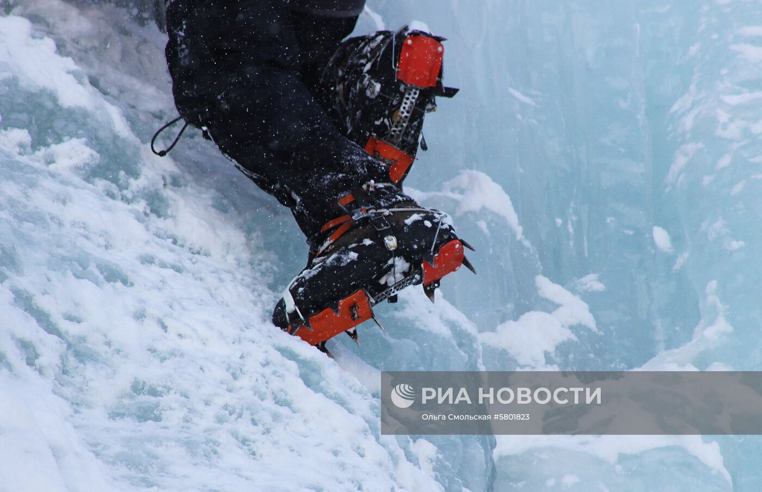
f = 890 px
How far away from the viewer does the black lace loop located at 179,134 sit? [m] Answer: 1.42 m.
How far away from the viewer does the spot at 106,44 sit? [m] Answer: 1.56 m.
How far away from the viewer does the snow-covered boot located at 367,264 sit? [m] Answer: 1.20 m.
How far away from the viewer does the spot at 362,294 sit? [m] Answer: 1.20 m.
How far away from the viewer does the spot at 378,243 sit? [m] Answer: 1.21 m.
